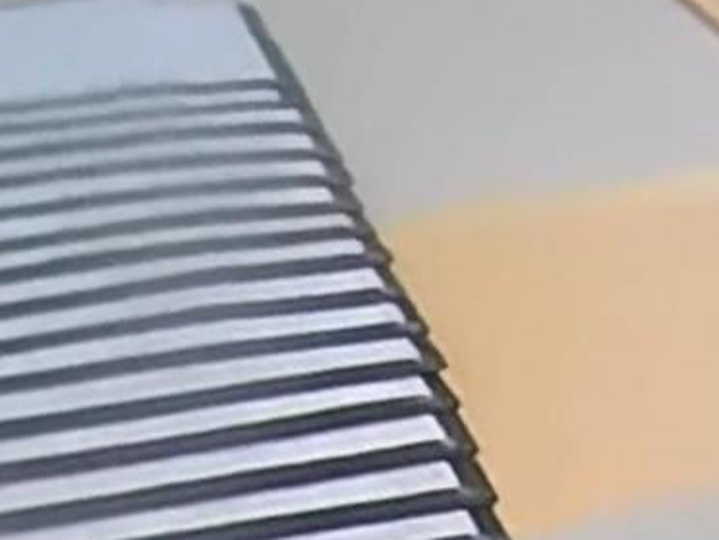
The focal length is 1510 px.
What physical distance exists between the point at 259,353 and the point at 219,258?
55 mm

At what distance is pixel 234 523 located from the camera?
0.446 m

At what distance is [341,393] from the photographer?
1.624 feet

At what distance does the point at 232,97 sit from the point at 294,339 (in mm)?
175

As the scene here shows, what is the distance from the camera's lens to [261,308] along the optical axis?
20.84 inches

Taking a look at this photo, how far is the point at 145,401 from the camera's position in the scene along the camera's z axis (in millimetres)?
482

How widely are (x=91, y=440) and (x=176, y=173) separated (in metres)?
0.158

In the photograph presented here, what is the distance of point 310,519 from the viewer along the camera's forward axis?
17.75 inches

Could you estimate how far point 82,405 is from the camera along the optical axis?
0.481 meters

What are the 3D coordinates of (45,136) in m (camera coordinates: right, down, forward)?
(-0.132, -0.057, 0.631)

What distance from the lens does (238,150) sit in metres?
0.621

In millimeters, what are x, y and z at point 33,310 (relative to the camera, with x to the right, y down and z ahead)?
(-115, 14, 527)

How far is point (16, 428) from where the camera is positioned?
473 mm

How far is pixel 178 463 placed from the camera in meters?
0.463

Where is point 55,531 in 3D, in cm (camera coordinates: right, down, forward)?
(-8.9, 7.6, 43.4)
